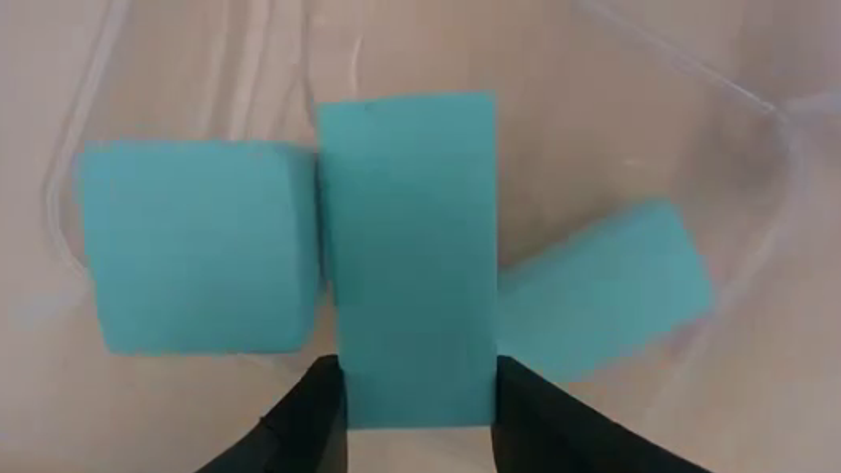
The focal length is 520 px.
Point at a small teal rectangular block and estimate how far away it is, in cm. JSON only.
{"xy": [614, 287], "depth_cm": 11.8}
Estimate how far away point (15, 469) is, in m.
0.146
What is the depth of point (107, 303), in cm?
7.1
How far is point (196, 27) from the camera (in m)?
0.124
